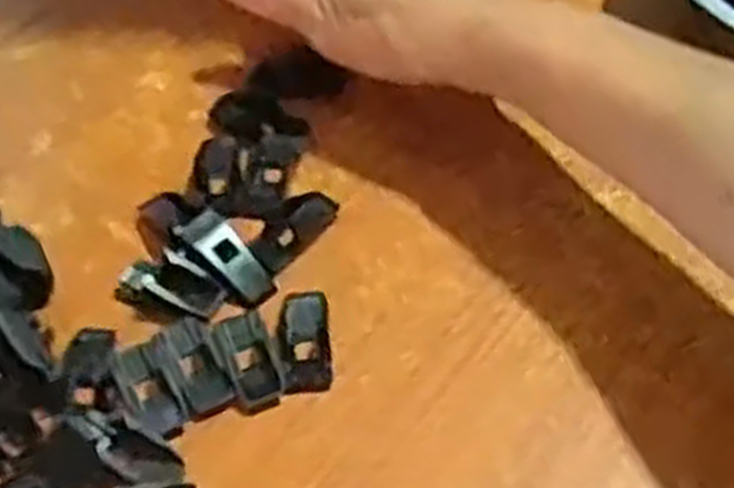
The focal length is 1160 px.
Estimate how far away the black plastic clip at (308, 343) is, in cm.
43.1
